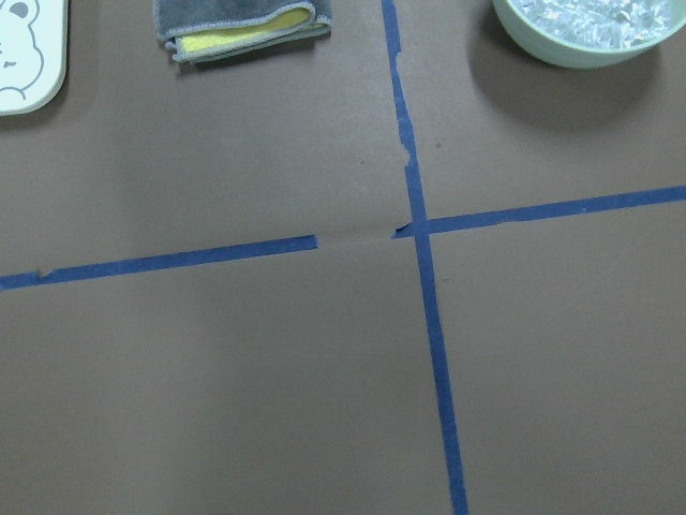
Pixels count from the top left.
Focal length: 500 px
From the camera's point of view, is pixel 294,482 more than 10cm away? yes
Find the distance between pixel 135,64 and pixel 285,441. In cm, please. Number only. 29.0
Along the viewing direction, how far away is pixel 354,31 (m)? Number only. 0.365
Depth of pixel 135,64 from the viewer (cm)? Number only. 36.8
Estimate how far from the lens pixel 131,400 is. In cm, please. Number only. 32.8
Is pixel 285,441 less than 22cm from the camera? no
